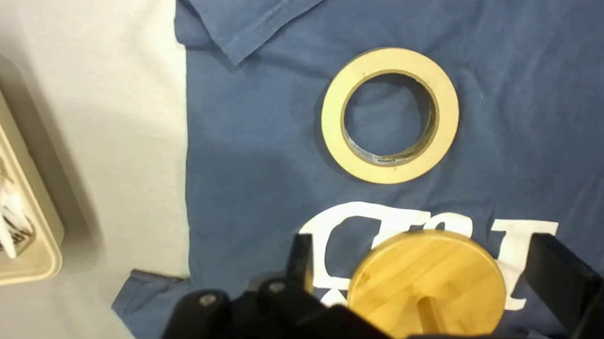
Q1. Teleop here, how wide is the tape at x=401, y=166 so I can set the jaws (centimeters)?
A1. 12.1 centimetres

Q2. What's the z-distance of the tape at x=401, y=166 from the camera (centimeters)?
A2. 37.0 centimetres

